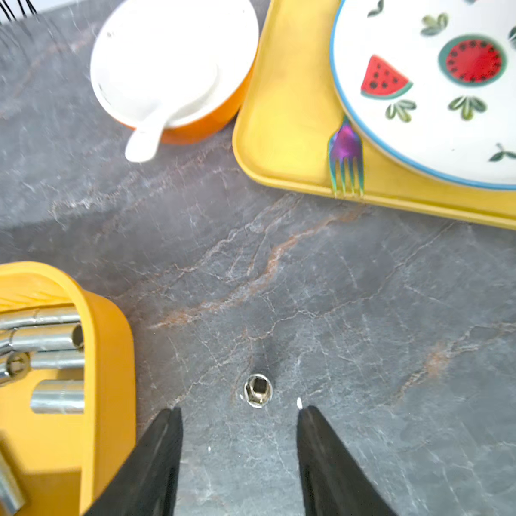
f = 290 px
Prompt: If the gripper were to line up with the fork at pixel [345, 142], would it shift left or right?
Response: Right.

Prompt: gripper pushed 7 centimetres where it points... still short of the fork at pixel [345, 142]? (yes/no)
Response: Yes.

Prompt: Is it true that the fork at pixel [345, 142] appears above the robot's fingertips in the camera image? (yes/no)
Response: Yes.

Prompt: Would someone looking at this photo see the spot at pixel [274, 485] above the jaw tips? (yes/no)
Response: No.

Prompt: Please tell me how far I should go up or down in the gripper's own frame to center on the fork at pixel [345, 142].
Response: Up by 6.4 centimetres.

